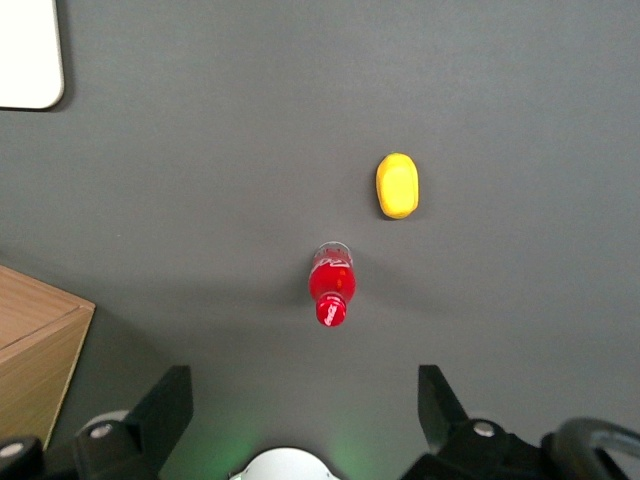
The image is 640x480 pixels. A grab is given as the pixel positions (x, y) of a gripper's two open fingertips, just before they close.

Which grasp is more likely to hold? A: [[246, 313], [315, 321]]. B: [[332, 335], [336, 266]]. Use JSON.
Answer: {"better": "B", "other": "finger_hits_object"}

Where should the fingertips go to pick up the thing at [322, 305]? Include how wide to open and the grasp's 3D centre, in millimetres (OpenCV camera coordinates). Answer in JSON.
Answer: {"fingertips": [[306, 301], [355, 301]], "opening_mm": 48, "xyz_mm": [6, 61, 381]}

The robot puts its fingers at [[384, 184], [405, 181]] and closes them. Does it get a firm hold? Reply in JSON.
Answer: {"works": false, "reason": "too_narrow"}

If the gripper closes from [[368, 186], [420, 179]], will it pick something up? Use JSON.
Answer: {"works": true}

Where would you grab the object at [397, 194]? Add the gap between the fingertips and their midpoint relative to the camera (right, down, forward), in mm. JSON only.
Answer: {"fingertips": [[367, 187], [422, 184]], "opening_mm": 70, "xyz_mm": [90, -70, 498]}

